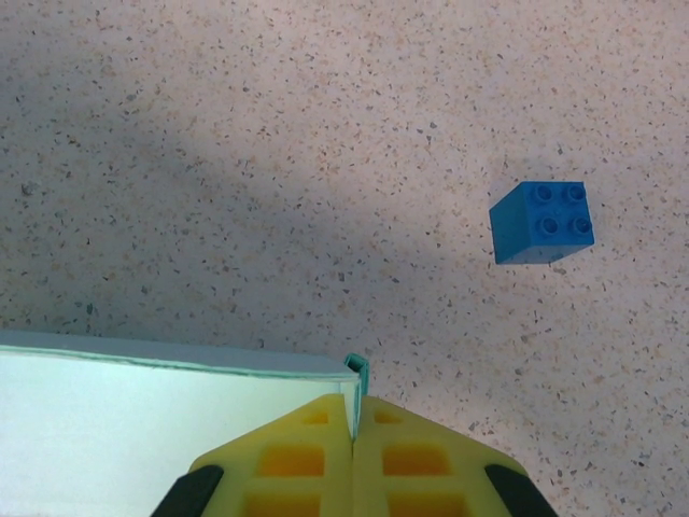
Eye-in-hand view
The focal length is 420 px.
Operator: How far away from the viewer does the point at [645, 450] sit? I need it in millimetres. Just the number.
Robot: 211
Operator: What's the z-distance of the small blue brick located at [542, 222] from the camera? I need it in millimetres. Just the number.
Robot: 190
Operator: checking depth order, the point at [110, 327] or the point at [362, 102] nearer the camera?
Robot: point at [110, 327]
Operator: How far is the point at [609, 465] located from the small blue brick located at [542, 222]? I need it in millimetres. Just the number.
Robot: 128
